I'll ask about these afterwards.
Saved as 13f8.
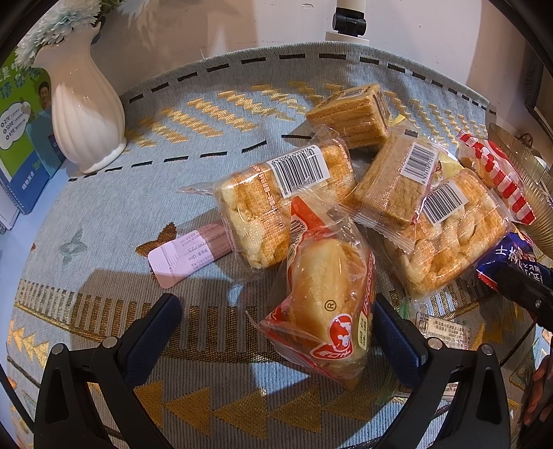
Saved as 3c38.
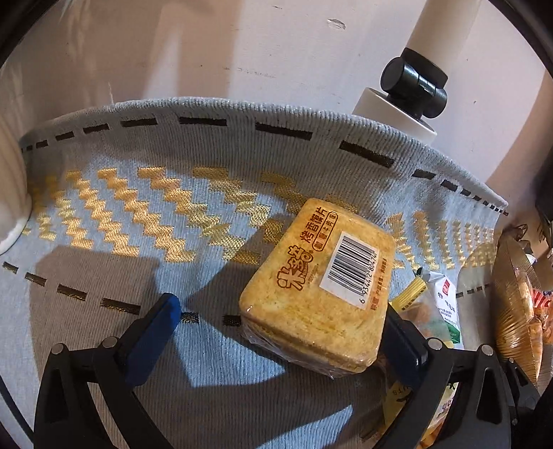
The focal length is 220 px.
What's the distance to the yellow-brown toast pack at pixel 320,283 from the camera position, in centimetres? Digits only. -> 7.9
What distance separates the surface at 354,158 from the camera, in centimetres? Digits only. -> 9.3
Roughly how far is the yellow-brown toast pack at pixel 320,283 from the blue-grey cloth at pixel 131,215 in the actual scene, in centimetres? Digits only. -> 12.0
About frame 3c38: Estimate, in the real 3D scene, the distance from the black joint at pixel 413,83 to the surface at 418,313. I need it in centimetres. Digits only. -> 11.5
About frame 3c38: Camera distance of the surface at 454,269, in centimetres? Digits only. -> 18.9
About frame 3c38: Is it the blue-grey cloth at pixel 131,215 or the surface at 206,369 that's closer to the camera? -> surface at 206,369
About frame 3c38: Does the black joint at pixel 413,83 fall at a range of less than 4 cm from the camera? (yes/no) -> No.
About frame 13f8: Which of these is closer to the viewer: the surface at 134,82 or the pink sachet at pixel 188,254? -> pink sachet at pixel 188,254
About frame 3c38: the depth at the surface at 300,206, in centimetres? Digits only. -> 12.5
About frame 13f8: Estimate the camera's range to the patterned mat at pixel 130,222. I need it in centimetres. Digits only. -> 14.4
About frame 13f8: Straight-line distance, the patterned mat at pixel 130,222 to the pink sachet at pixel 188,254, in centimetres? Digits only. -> 7.0
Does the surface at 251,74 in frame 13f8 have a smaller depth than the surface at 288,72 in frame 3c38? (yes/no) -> No.
